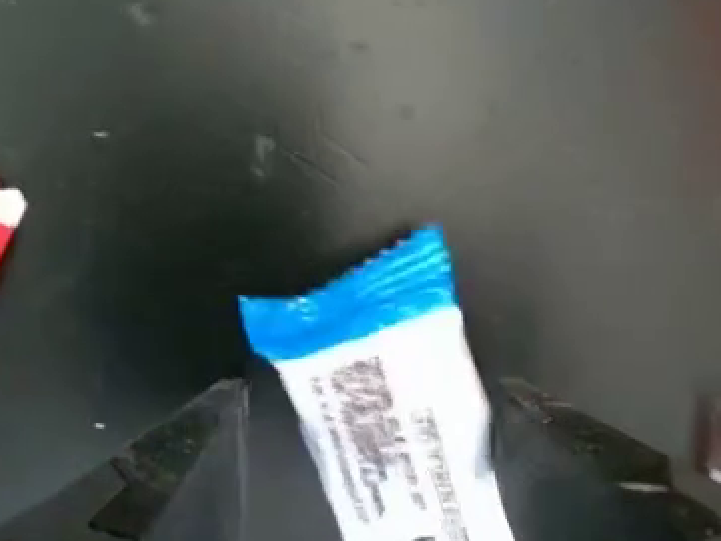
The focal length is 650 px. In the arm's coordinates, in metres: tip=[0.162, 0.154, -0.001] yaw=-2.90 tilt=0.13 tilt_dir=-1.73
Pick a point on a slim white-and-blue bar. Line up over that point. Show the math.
Slim white-and-blue bar: pixel (399, 467)
Where the gripper would land: (375, 407)
Offset right in the picture ≈ 0.003 m
Offset up in the picture ≈ -0.008 m
Picture right, in the arm's axes = (cos(yaw), sin(yaw)) = (cos(-2.90), sin(-2.90)) = (-0.971, -0.239)
Picture up, in the arm's axes = (-sin(yaw), cos(yaw)) = (0.239, -0.971)
Move = offset right * picture right + offset up * picture up = 0.003 * (-0.971, -0.239) + (-0.008) * (0.239, -0.971) = (-0.005, 0.007) m
New position = tip + move = (0.162, 0.154) + (-0.005, 0.007) = (0.157, 0.161) m
Length of the move = sqrt((-0.005)^2 + 0.007^2) = 0.009 m
Lined up to begin with (within 0.02 m)? 0.009 < 0.02, so yes
